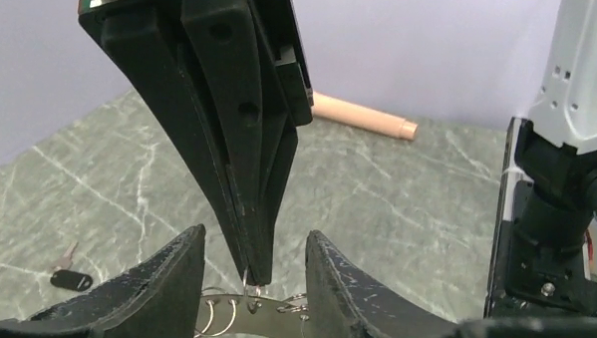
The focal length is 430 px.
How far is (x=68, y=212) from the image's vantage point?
0.554 m

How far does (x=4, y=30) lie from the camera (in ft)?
2.033

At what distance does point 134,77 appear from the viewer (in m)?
0.152

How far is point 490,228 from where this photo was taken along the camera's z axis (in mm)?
521

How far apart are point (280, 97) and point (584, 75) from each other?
11.28 inches

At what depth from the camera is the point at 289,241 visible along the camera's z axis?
506mm

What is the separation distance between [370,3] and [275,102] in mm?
589

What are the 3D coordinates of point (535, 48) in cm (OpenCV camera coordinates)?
(35.1, -17.8, 66.4)

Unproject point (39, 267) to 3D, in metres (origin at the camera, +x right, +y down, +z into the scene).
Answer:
(-0.300, 0.114, 0.473)

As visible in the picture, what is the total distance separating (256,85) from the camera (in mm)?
157

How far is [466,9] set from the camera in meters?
0.669

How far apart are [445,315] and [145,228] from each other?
35.8cm

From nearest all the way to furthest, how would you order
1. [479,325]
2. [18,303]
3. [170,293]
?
[479,325]
[170,293]
[18,303]

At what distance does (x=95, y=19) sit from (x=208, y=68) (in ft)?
0.136

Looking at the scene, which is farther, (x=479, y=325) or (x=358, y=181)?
(x=358, y=181)

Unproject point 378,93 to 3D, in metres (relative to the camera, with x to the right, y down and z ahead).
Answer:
(0.143, -0.137, 0.798)

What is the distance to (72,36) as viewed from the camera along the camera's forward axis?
0.728 m

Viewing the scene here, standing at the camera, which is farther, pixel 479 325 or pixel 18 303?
pixel 18 303

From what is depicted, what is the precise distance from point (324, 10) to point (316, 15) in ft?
0.056

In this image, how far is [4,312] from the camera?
42.4 centimetres

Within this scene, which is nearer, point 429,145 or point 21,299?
point 21,299

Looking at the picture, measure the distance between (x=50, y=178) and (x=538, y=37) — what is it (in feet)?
2.462

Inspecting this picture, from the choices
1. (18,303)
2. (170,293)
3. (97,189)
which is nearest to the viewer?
(170,293)
